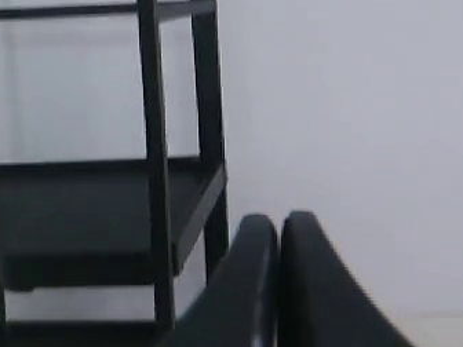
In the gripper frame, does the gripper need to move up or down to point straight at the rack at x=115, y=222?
Down
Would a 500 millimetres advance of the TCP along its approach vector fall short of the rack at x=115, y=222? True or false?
False
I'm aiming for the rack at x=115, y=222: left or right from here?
left
